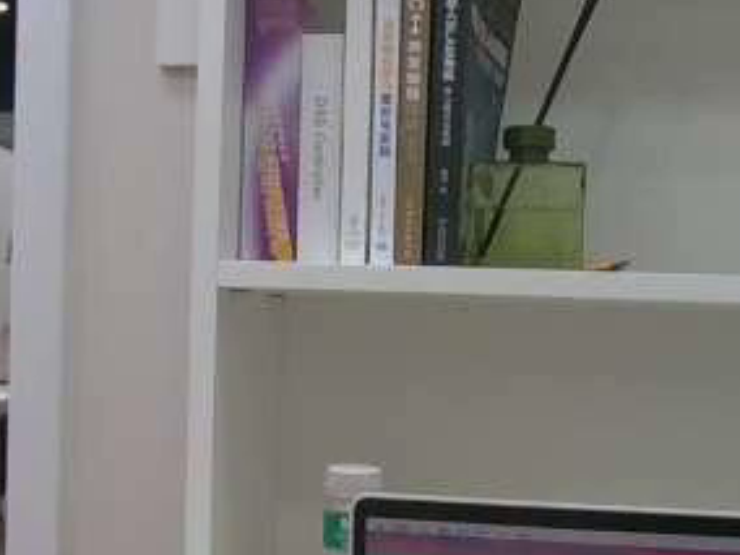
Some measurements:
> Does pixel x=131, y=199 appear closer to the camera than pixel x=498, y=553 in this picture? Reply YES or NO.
NO
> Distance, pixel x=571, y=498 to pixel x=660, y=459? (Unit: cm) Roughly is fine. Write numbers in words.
eight centimetres
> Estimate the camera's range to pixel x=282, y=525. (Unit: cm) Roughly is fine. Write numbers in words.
ninety-two centimetres
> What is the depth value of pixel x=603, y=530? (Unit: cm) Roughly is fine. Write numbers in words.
fifty-three centimetres
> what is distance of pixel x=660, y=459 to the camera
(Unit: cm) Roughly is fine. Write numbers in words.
eighty-nine centimetres
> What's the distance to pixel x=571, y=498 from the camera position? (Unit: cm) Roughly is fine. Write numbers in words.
ninety centimetres
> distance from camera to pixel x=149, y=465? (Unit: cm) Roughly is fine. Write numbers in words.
ninety-five centimetres
